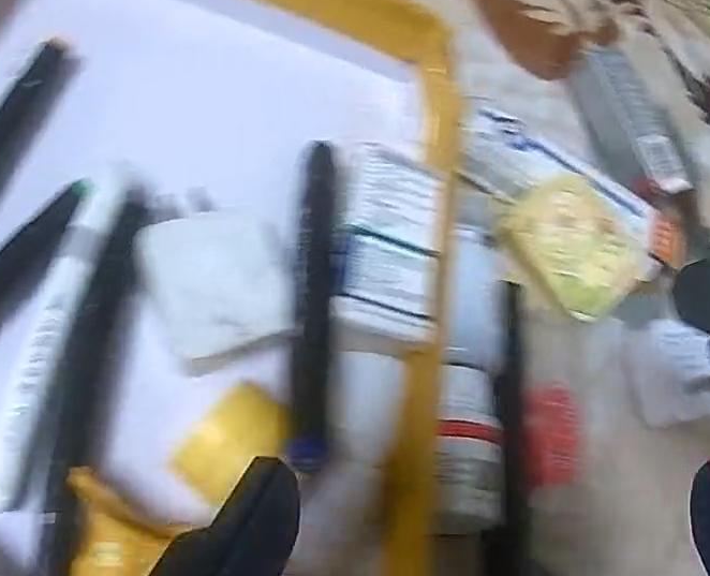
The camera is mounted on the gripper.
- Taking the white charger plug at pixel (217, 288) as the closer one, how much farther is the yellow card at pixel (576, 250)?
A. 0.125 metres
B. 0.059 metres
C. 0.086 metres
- B. 0.059 metres
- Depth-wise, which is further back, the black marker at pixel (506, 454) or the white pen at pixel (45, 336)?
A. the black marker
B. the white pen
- A. the black marker
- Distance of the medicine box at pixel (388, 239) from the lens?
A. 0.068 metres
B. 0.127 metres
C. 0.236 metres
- C. 0.236 metres
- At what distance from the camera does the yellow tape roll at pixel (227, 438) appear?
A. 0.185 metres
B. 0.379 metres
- A. 0.185 metres
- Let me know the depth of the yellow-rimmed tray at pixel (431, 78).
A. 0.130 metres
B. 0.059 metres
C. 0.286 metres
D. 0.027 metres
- C. 0.286 metres
